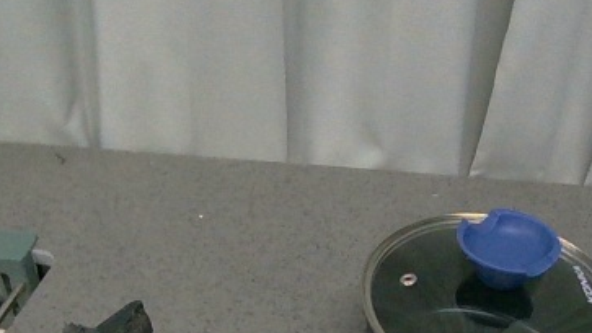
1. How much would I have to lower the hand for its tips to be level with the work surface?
The tips are 28.6 centimeters up.
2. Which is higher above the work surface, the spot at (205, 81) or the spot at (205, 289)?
It's the spot at (205, 81).
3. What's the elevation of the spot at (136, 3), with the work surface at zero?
It's 16.7 centimeters up.
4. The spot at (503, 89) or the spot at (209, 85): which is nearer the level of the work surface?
The spot at (209, 85) is lower.
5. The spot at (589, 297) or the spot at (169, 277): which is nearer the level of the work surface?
The spot at (169, 277) is lower.
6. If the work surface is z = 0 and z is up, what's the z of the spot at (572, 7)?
It's 19.7 centimeters up.
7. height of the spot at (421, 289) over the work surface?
Its height is 8.4 centimeters.
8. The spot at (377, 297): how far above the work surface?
It's 8.7 centimeters up.
